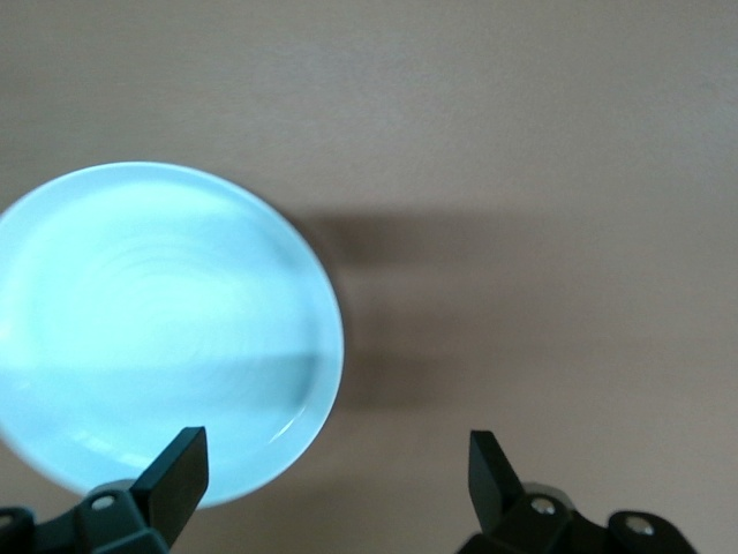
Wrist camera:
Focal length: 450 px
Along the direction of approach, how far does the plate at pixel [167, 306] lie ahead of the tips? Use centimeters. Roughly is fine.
8cm ahead.
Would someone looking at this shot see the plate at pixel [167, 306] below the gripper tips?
No.
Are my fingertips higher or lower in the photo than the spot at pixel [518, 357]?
In the photo, the fingertips appear lower than the spot at pixel [518, 357].
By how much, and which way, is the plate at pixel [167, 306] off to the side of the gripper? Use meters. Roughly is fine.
Roughly 0.10m left for the plate at pixel [167, 306].
